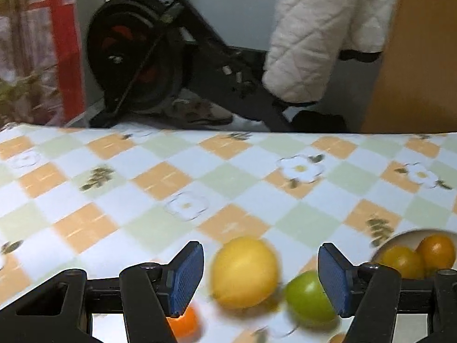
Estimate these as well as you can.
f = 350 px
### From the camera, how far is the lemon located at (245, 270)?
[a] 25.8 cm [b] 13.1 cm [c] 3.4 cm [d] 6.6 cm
a

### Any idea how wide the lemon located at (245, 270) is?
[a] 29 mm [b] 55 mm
b

